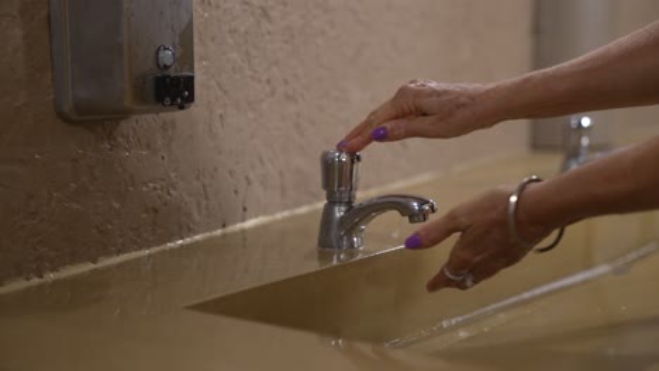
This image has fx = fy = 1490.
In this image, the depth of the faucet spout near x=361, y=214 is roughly 1.57 metres.
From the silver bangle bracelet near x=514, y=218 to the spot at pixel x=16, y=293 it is 0.47 metres.
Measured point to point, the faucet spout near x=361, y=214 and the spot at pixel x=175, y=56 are 0.26 metres apart.
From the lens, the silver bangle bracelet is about 1.34 metres away.
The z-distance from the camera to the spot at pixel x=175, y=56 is 1.48 metres.
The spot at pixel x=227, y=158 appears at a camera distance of 1.64 metres.
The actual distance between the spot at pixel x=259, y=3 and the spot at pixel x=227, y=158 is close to 0.18 metres.
